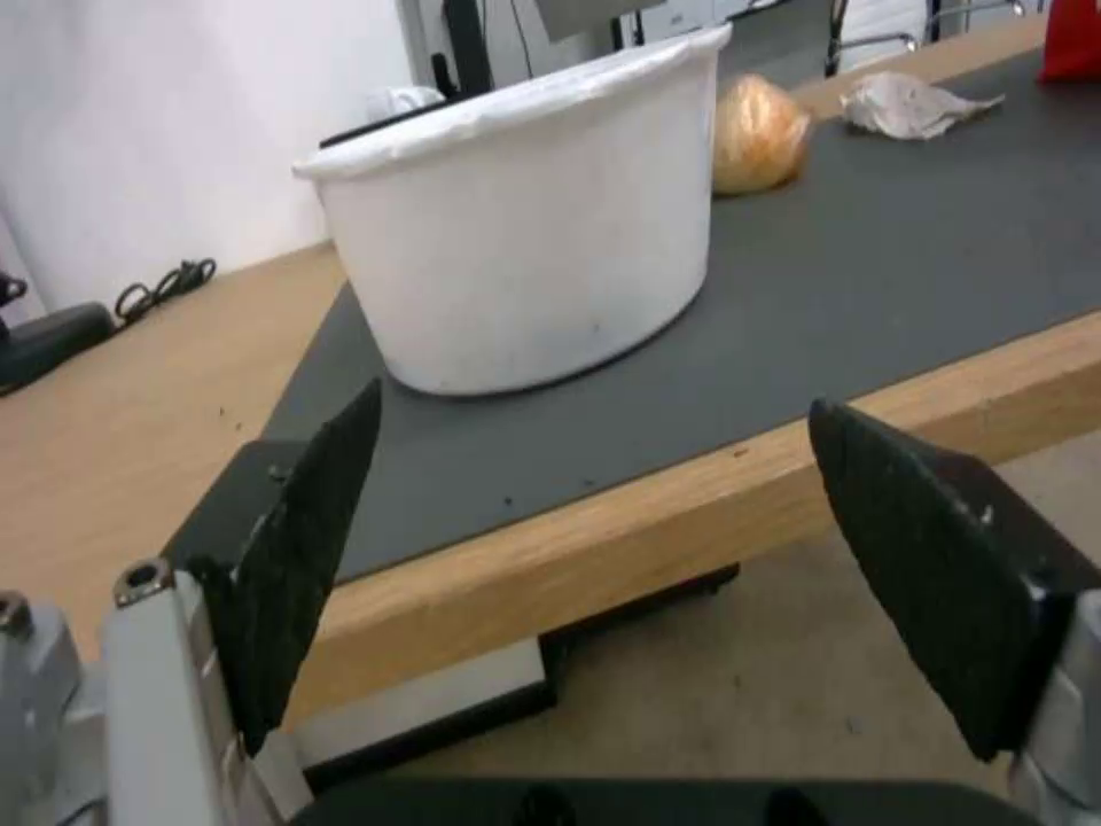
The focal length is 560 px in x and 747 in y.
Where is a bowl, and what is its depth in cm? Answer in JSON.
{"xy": [528, 217], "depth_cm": 21.1}
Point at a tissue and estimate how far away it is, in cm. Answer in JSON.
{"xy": [912, 104], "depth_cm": 44.4}
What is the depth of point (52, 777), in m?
0.069
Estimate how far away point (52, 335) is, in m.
0.564
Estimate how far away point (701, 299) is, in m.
0.285
